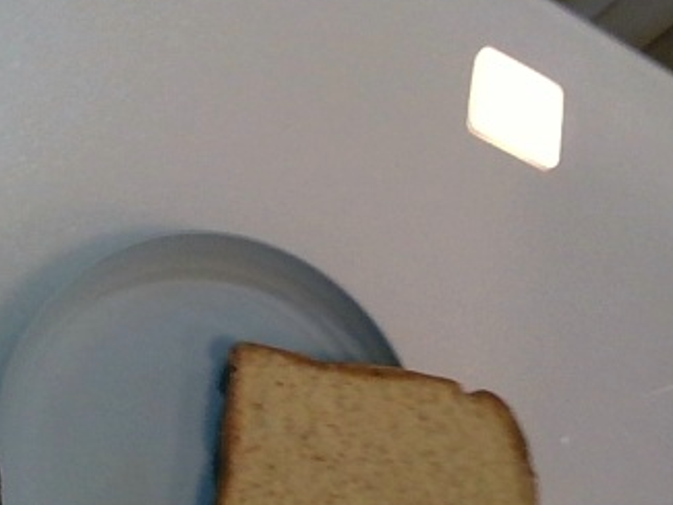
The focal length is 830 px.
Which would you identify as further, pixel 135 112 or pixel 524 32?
pixel 524 32

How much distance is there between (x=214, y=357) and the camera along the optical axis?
37.7 cm

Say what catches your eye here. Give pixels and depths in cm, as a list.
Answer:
- bread (365, 489): 34.8 cm

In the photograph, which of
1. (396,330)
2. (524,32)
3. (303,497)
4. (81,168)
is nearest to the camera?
(303,497)

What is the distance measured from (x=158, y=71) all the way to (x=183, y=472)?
0.705ft

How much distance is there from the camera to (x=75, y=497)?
31.8 cm

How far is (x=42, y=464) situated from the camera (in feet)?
1.039

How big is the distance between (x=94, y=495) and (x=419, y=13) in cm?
39.2

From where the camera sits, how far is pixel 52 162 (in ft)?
1.255

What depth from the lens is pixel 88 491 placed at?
321 millimetres

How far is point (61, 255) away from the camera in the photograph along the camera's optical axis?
14.27 inches

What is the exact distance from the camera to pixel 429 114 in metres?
0.534

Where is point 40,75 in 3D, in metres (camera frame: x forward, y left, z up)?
(0.401, 0.146, 0.087)

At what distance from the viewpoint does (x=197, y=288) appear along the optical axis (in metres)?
0.390

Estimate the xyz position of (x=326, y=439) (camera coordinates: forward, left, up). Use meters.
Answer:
(0.354, 0.005, -0.081)

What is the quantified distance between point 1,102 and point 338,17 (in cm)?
23.0

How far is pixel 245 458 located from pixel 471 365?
164mm

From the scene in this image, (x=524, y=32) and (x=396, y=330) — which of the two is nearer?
(x=396, y=330)
